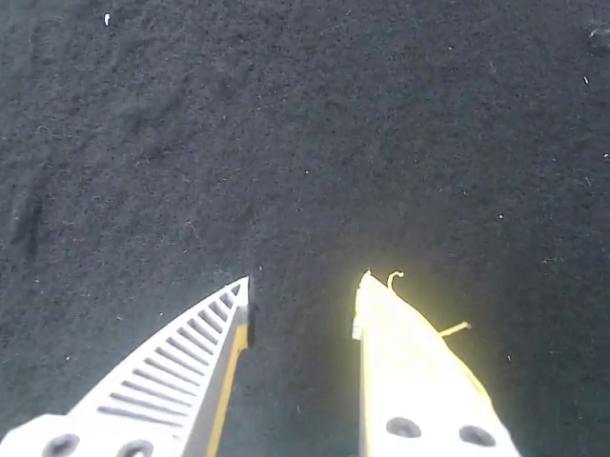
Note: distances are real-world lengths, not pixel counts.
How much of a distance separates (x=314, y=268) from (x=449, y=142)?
0.298ft

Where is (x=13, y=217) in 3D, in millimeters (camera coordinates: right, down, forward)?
(-118, -2, 182)

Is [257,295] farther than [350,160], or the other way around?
[350,160]

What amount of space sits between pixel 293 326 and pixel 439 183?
0.307 ft

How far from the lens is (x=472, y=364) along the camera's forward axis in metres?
0.174

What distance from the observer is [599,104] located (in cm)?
22.1

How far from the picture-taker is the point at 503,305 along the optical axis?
183mm

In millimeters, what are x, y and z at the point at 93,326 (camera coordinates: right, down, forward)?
(-78, 40, 170)

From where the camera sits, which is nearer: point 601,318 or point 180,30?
point 601,318

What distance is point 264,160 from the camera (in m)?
0.198

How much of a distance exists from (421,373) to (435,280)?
0.354 feet

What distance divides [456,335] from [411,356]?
0.101 m

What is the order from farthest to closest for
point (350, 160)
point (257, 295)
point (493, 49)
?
point (493, 49) > point (350, 160) > point (257, 295)

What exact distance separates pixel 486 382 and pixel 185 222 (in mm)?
139

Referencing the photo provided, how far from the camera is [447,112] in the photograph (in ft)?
0.699

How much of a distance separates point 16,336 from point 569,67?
287 mm

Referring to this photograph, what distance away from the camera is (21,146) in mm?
194

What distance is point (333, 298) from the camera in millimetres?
179

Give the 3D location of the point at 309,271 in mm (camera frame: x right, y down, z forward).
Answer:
(6, 21, 182)

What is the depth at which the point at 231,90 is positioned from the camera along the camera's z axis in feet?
0.687

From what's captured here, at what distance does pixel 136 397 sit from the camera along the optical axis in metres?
0.079

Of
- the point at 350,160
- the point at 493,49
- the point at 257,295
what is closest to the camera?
the point at 257,295

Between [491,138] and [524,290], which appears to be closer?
[524,290]
